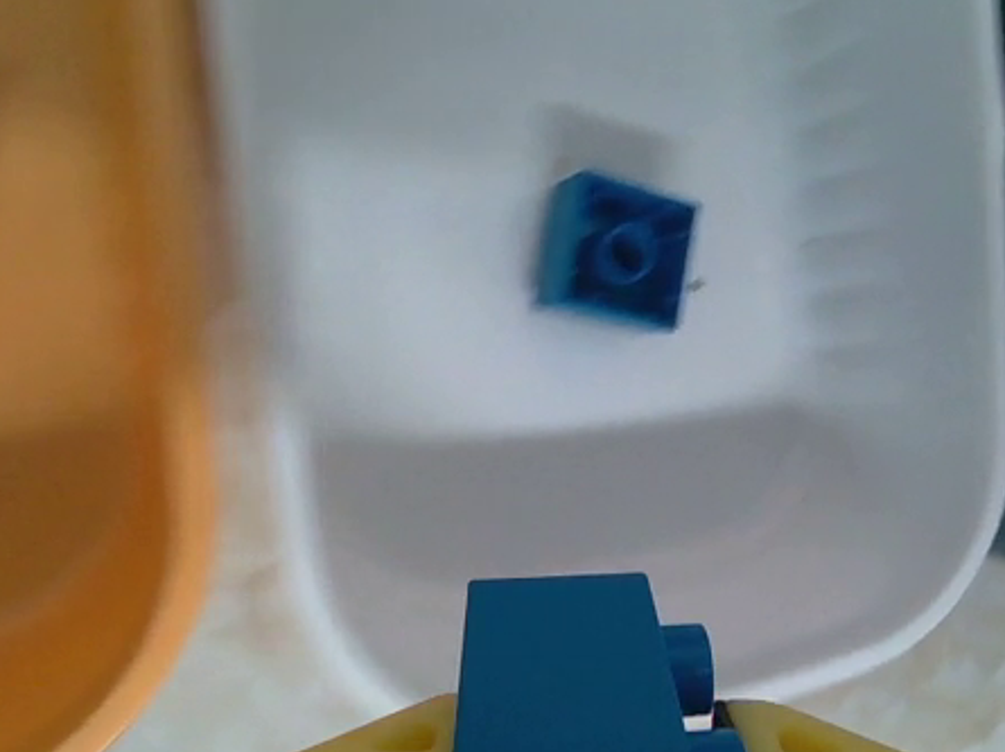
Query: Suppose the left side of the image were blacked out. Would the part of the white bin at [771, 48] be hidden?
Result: No.
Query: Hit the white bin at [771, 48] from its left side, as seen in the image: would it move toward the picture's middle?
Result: No.
